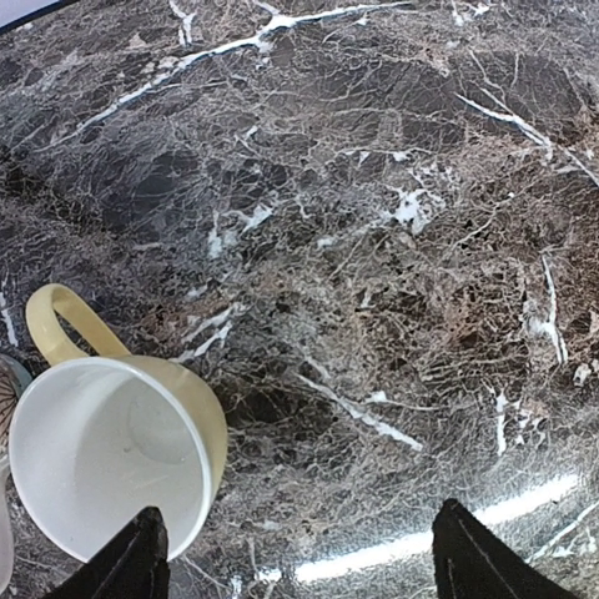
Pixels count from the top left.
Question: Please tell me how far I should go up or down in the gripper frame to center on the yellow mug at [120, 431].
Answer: down: 6.7 centimeters

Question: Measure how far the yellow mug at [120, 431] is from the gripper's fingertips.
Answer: 16.0 centimeters

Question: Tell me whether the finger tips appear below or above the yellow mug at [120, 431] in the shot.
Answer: below

